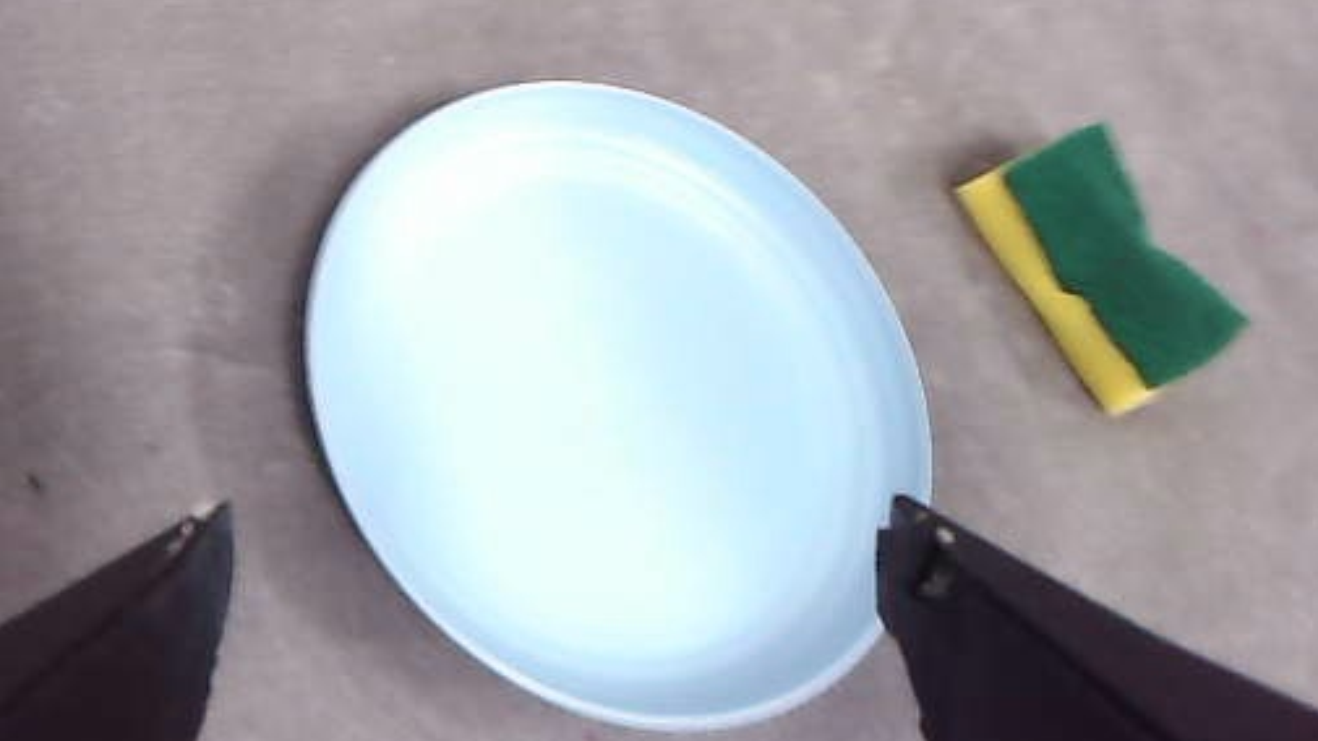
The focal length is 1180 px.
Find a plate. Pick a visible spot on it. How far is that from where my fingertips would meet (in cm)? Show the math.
Where the fingertips would meet: pixel (569, 586), depth ≈ 12.3 cm
Plate: pixel (619, 392), depth ≈ 36.7 cm
Forward = object depth − fingertip depth = 36.7 − 12.3 = 24.4 cm
Right of the fingertips ≈ 1.8 cm
Down from the fingertips ≈ -0.1 cm
Straight-line distance = √(forward² + right² + down²) = √(24.4² + 1.8² + (-0.1)²) = 24.5 cm
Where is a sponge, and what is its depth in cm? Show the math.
Location: (1134, 319)
Opposite edges: (1029, 157), (1182, 375)
Size in the image = √((1182 − 1029)² + (375 − 157)²) = 266 px
Real size ≈ 9.6 cm
Distance from the camera = focal length × real size ÷ size in the image = 1180 × 9.6 ÷ 266 = 42.6 cm
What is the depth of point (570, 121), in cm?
39.4
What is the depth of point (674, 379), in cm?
37.7
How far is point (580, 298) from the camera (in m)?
0.375
